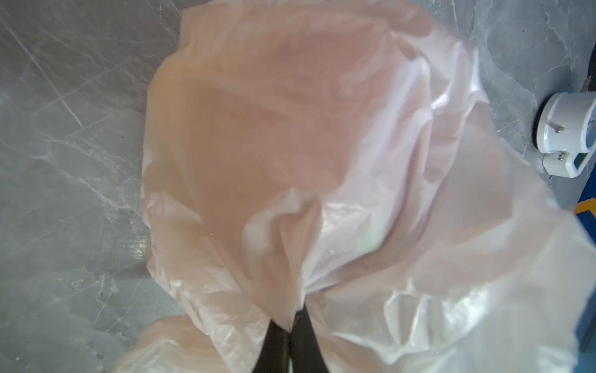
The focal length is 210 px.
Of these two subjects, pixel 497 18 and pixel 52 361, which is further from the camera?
pixel 497 18

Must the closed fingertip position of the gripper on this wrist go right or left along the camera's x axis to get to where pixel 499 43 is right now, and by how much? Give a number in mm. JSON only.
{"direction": "right", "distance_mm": 265}

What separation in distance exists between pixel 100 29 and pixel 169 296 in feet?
0.670

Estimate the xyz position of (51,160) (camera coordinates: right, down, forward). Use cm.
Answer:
(-16.7, -1.5, 14.6)

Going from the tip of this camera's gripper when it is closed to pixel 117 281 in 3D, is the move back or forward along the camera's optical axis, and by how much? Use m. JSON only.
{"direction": "forward", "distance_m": 0.084}

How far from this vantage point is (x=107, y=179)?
0.521 ft

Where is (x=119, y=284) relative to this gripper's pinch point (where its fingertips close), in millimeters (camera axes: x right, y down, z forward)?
(-146, 31, 85)

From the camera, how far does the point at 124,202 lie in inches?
6.54

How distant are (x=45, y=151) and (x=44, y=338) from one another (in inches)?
5.72

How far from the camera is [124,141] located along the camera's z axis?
15.7cm

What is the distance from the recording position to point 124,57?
146mm

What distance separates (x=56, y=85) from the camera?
0.452 ft

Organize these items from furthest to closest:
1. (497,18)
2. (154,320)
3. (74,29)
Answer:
(497,18) > (154,320) > (74,29)

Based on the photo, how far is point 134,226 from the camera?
17.2 cm

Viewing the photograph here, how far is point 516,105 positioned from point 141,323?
1.743ft

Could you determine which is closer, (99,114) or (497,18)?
(99,114)

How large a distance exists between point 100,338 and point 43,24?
0.746 ft

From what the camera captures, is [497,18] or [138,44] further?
[497,18]

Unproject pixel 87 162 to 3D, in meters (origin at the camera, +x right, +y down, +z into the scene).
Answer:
(-0.148, -0.014, 0.152)

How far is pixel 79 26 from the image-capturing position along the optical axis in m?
0.135

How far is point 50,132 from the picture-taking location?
5.59 inches

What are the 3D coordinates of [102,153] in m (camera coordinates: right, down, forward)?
(-0.139, -0.020, 0.154)

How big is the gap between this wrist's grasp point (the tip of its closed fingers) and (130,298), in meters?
0.173

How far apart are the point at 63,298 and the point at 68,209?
72 millimetres

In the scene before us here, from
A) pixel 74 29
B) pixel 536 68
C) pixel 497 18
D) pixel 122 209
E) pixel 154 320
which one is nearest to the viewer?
pixel 74 29

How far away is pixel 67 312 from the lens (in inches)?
6.72

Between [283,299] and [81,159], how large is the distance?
6.82 inches
